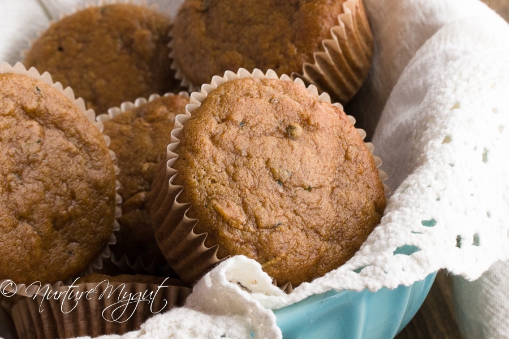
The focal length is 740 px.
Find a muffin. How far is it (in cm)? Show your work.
Position in the image: (266, 182)
Edge pixels: (159, 178), (383, 185)
Size in pixels = √((383 - 159)² + (185 - 178)²) = 224 px
Actual size ≈ 6.7 cm
Depth = focal length × actual size / size in pixels = 740 × 6.7 / 224 = 22.1 cm
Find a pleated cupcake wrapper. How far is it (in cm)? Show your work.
Position in the image: (176, 211)
Edge pixels: (162, 251), (274, 72)
Size in pixels = √((274 - 162)² + (251 - 72)²) = 211 px
Actual size ≈ 6.5 cm
Depth = focal length × actual size / size in pixels = 740 × 6.5 / 211 = 22.8 cm
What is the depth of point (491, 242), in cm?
20.2
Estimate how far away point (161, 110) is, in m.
0.280
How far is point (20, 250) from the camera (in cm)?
22.8
